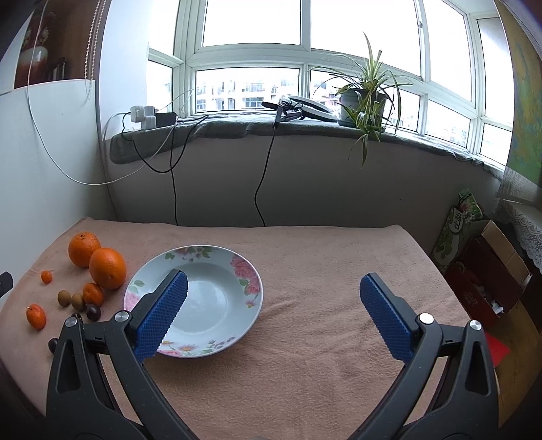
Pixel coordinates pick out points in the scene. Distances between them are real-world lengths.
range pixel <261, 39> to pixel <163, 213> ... 1.128 metres
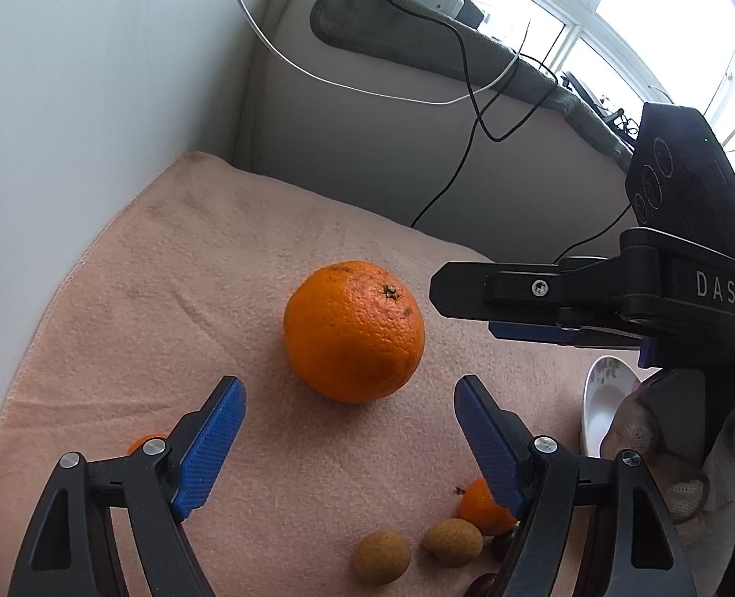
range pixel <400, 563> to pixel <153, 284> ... 0.192 metres
